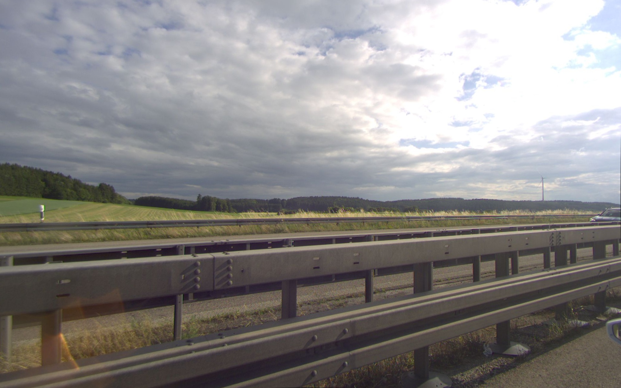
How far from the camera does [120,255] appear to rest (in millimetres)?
8783

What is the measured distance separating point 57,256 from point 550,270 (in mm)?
12946

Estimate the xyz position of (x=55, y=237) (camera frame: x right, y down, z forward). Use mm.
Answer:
(-9742, 1486, 12036)

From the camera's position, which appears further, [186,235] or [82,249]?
[186,235]

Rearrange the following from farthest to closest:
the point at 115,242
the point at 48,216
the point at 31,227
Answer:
the point at 48,216
the point at 31,227
the point at 115,242

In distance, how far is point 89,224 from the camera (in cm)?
1285

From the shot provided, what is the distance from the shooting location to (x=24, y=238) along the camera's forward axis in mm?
11587

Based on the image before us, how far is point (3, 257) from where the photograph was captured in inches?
331

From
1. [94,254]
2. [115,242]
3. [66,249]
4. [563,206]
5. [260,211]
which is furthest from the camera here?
[563,206]

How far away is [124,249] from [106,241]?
7.29 feet

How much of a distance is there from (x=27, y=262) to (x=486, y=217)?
28.6m

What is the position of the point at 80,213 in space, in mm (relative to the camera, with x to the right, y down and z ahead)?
(-9745, 703, 13326)

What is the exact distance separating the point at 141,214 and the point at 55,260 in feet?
21.9

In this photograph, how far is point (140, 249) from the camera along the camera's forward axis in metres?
9.77

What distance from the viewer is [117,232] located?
1327 cm

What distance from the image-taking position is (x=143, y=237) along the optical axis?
13241mm

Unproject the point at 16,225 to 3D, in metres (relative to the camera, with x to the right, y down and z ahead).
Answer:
(-10.98, 1.03, 11.80)

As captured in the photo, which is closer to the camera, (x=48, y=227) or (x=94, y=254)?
(x=94, y=254)

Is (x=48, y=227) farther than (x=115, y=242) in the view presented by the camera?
Yes

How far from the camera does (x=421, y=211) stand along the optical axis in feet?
79.1

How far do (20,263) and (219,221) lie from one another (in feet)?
26.6

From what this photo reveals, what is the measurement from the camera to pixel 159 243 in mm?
11010

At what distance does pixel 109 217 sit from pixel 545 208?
1514 inches
